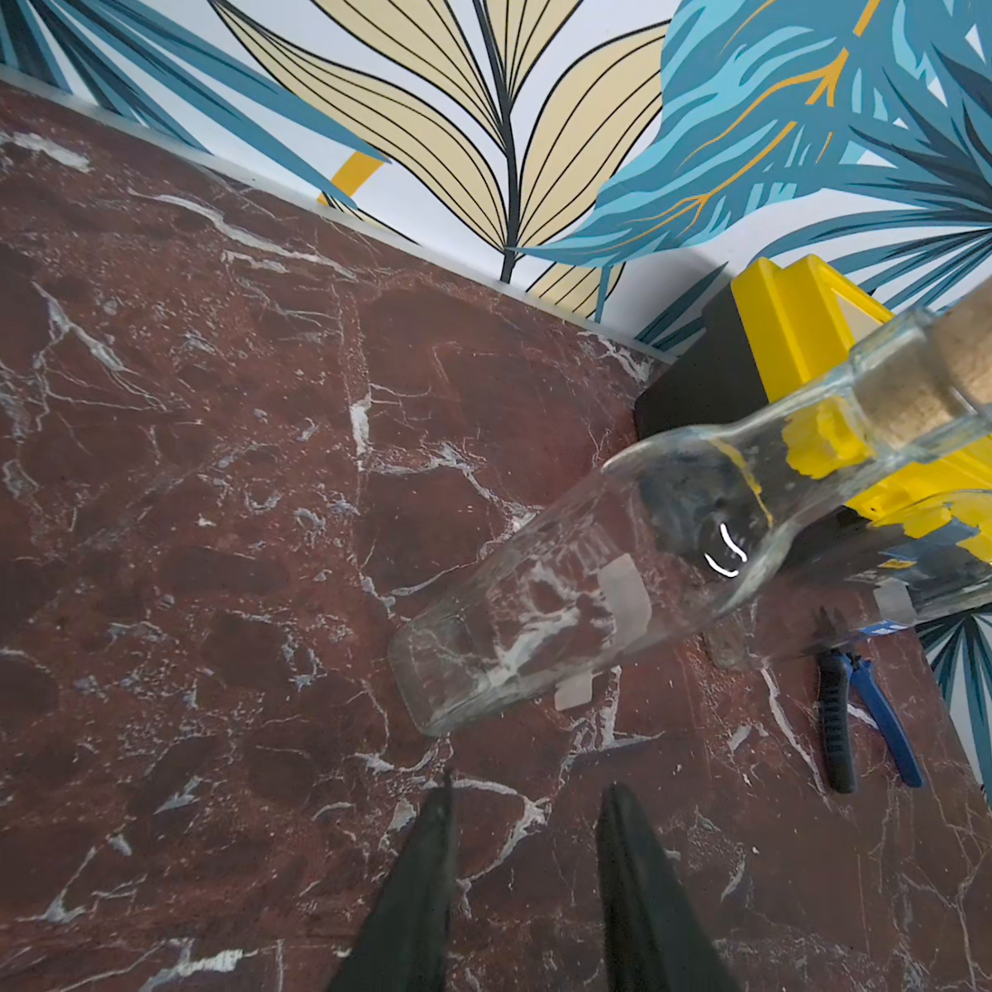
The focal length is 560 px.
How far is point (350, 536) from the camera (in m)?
0.31
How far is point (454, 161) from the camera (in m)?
0.42
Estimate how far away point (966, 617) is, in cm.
64.2
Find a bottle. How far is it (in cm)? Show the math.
Location: (670, 531)
Endpoints: (685, 428), (776, 569)
Apparent size = sqrt((776 - 685)^2 + (569 - 428)^2) = 168 px
Physical size ≈ 4.4 cm
Distance from the camera = focal length * physical size / apparent size = 560 * 4.4 / 168 = 14.7 cm
